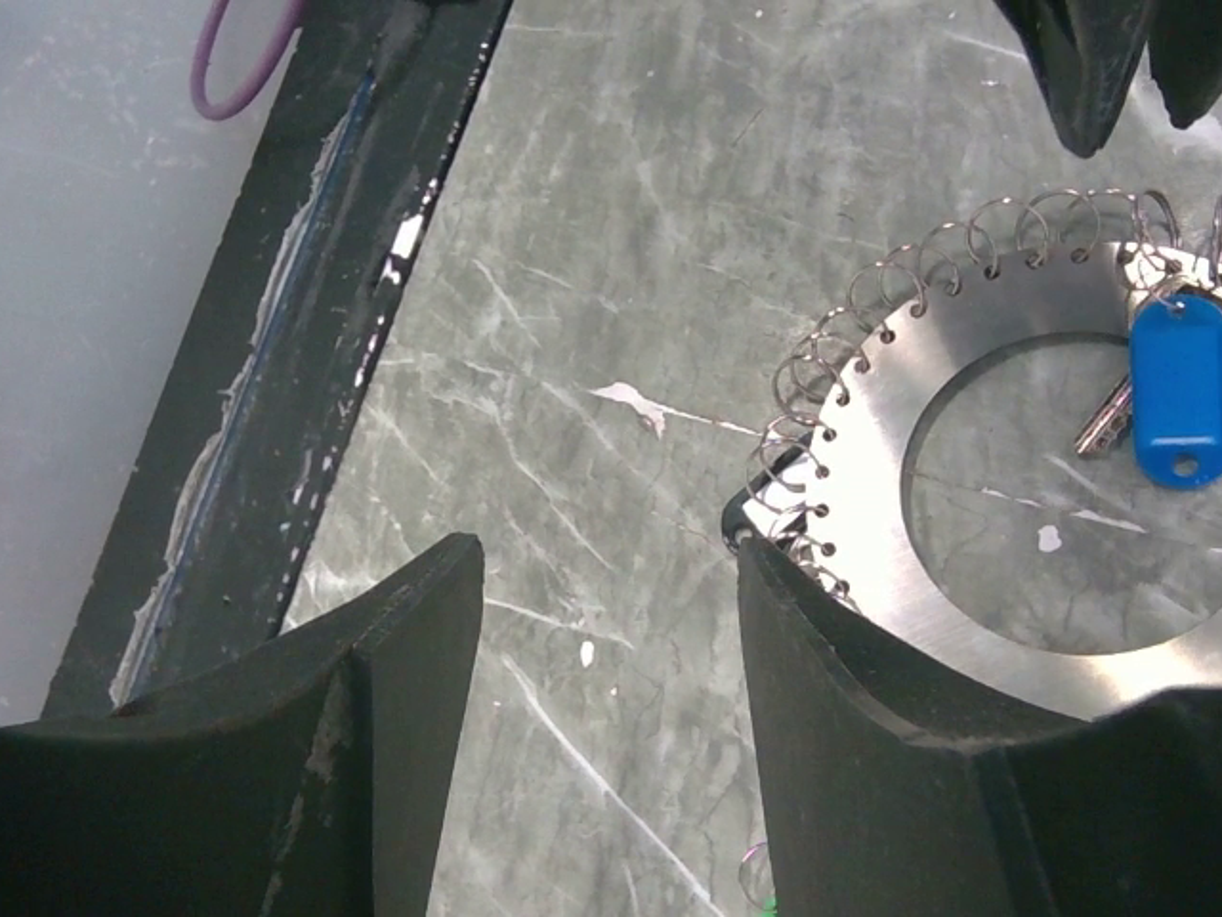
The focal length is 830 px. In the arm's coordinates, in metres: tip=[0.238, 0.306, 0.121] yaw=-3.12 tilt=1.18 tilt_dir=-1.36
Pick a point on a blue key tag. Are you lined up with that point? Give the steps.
Blue key tag: pixel (1179, 348)
Spot straight below the gripper: (773, 607)
Offset right in the picture ≈ 0.112 m
Offset up in the picture ≈ 0.060 m
Picture right, in the arm's axes = (cos(yaw), sin(yaw)) = (cos(-3.12), sin(-3.12)) = (-1.000, -0.022)
Picture up, in the arm's axes = (-sin(yaw), cos(yaw)) = (0.022, -1.000)
Move = offset right × picture right + offset up × picture up = 0.112 × (-1.000, -0.022) + 0.060 × (0.022, -1.000) = (-0.111, -0.062) m
Goal = tip + move = (0.238, 0.306) + (-0.111, -0.062) = (0.127, 0.244) m
Distance to move = √((-0.111)² + (-0.062)²) = 0.127 m
Lined up (within 0.02 m)? 0.127 ≥ 0.02, so no
